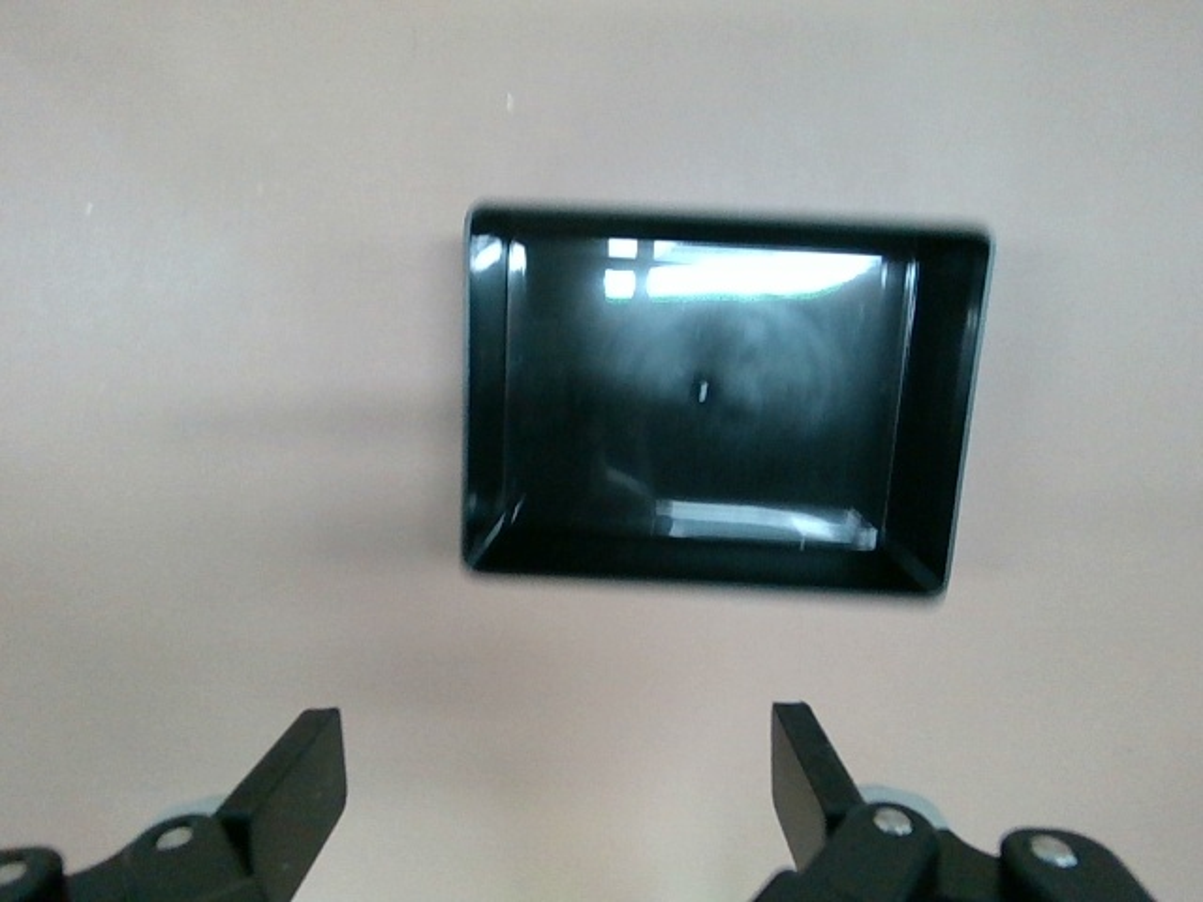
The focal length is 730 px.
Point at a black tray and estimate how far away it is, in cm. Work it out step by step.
Pixel: (707, 399)
Opposite edges: (468, 386), (969, 412)
Size in pixels = sqrt((969 - 468)^2 + (412 - 386)^2) = 502 px
True size ≈ 35.5 cm
Distance = focal length * true size / size in pixels = 730 * 35.5 / 502 = 51.6 cm
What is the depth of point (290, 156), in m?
0.54
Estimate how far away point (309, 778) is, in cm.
13.2
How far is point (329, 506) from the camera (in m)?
0.59
